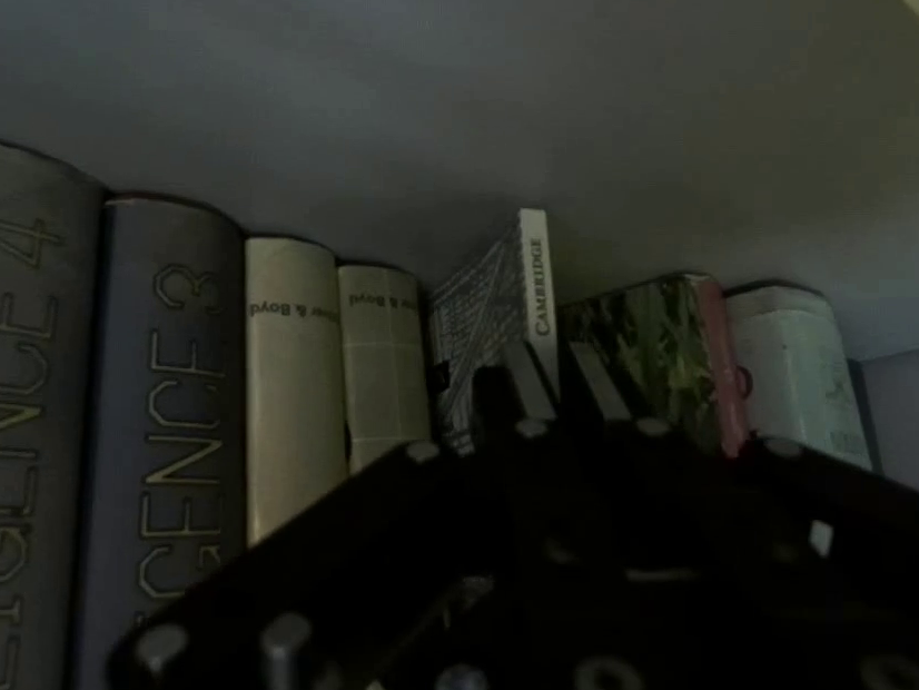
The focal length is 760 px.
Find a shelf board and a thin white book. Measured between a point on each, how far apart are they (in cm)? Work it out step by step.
Shelf board: pixel (714, 79), depth ≈ 13.7 cm
Thin white book: pixel (295, 313), depth ≈ 19.1 cm
Gap in the image plane ≈ 9.3 cm
Depth gap = 19.1 − 13.7 = 5.4 cm
Total distance = √(gap in the image plane² + depth gap²) = √(9.3² + 5.4²) = 10.8 cm
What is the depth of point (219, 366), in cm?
17.4
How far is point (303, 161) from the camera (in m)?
0.164
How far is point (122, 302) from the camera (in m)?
0.165
